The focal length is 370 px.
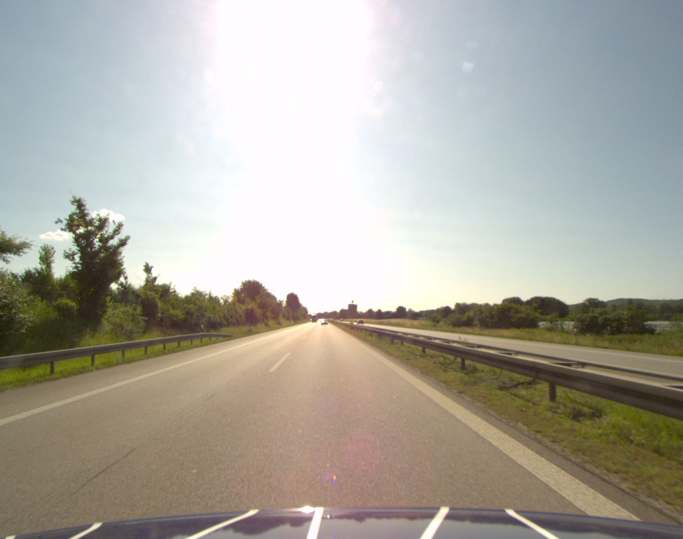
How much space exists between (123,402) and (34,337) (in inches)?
488

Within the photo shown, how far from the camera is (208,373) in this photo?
11111 mm

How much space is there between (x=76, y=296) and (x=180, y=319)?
8239 mm

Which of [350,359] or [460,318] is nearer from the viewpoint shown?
[350,359]

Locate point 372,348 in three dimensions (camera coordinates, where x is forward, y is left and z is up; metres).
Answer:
(18.81, -1.50, -4.13)

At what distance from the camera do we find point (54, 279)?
21318mm

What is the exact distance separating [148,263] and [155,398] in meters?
31.1

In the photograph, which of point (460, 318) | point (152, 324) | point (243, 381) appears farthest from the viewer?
point (460, 318)

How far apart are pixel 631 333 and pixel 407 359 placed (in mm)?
27985

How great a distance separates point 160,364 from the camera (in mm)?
13789

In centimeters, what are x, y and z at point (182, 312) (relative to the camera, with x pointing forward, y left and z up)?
(3295, 1471, -398)

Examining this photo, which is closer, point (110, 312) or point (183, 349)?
point (183, 349)

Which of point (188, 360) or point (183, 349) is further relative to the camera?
point (183, 349)

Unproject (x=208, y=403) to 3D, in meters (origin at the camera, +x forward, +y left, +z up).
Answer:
(7.09, 2.73, -2.72)

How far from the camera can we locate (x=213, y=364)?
13.9 metres

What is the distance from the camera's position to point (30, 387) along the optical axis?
911 centimetres

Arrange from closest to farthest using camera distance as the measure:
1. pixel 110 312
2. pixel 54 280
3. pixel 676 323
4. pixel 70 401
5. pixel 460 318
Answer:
pixel 70 401, pixel 54 280, pixel 110 312, pixel 676 323, pixel 460 318

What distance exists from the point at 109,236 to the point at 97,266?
1.88m

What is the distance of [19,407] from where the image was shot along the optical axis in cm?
702

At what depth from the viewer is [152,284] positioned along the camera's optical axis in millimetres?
34725

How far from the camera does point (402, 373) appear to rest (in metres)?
10.6

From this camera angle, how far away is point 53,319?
18.8 meters

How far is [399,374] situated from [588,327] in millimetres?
34879
